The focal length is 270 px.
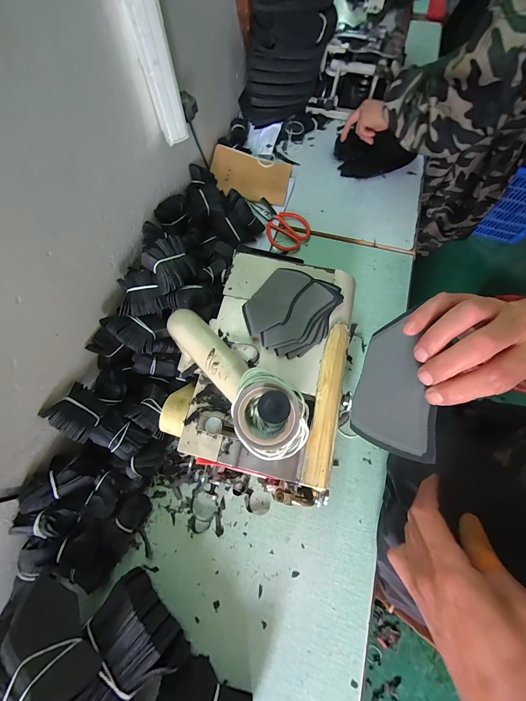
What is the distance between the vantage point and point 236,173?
2.155 ft

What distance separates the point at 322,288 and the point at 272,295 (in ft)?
0.26

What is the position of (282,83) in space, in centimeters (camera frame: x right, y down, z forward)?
(4.6, -64.1, 61.8)

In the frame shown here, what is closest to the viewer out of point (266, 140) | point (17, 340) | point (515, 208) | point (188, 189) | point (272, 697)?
point (17, 340)

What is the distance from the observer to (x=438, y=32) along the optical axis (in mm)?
797

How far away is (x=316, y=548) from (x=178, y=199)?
687 millimetres

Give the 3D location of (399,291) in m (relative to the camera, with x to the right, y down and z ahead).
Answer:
(0.302, -0.136, 0.605)

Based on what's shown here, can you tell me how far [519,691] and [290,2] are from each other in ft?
3.23

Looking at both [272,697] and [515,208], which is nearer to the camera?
[272,697]

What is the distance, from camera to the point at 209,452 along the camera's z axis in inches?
15.05

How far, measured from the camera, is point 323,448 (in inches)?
15.25

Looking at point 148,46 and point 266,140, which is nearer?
point 148,46

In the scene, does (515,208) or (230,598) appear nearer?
(230,598)

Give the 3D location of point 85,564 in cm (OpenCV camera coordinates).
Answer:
(-27.5, 32.8, 43.0)

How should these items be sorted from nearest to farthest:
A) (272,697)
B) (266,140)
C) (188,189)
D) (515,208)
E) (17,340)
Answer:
(17,340)
(272,697)
(188,189)
(266,140)
(515,208)

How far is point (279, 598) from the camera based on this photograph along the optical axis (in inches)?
17.72

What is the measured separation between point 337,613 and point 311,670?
7.9 cm

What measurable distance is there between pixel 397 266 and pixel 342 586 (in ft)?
2.02

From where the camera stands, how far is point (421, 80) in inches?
18.94

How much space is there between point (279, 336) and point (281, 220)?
372 mm

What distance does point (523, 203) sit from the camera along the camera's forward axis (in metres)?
1.21

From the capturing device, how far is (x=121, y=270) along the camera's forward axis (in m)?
0.46

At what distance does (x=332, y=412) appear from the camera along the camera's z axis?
1.322 ft
